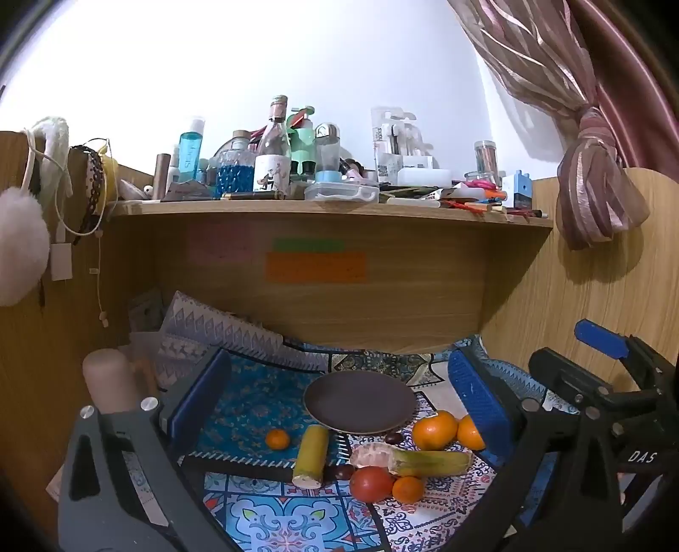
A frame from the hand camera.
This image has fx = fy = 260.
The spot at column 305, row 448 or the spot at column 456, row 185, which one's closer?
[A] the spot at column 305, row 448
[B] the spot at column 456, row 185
[A] the spot at column 305, row 448
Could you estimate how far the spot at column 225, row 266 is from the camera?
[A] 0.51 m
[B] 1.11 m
[A] 0.51 m
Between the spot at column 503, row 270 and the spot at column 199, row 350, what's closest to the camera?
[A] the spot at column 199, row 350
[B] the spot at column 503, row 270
[A] the spot at column 199, row 350
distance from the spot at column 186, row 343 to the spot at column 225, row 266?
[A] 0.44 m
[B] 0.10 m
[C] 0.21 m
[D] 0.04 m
[C] 0.21 m
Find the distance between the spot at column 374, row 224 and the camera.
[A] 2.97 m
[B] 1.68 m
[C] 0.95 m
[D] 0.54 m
[D] 0.54 m
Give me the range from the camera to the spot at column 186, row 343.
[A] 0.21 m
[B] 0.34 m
[B] 0.34 m
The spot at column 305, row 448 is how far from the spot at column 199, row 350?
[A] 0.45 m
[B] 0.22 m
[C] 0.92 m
[B] 0.22 m
